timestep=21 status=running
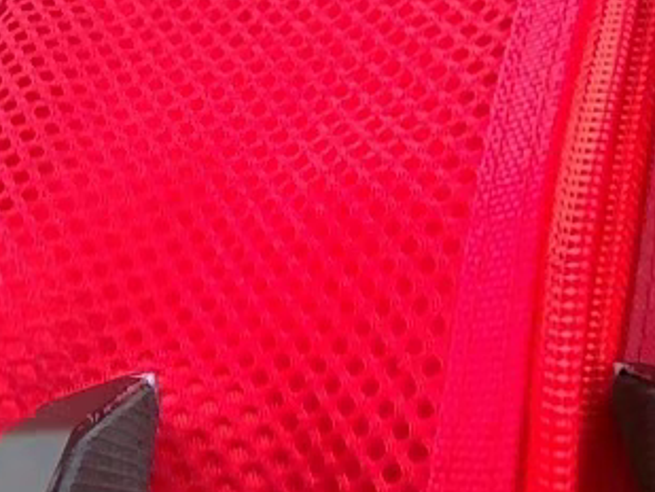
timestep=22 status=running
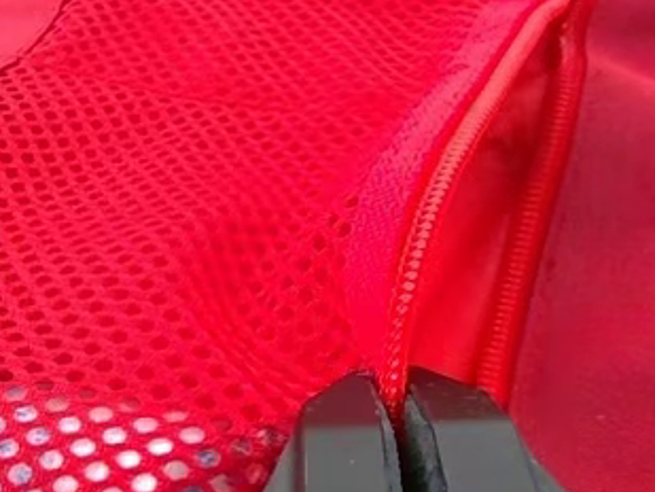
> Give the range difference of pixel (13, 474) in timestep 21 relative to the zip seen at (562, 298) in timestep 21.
-2.5 centimeters
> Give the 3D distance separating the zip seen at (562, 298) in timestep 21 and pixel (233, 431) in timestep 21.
4.3 centimeters
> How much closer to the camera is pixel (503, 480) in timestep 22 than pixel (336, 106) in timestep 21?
5.7 centimeters
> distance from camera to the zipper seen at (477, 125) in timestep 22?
14.1 centimeters
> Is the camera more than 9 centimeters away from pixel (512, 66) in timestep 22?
Yes
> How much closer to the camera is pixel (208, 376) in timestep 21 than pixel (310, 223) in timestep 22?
2.9 centimeters
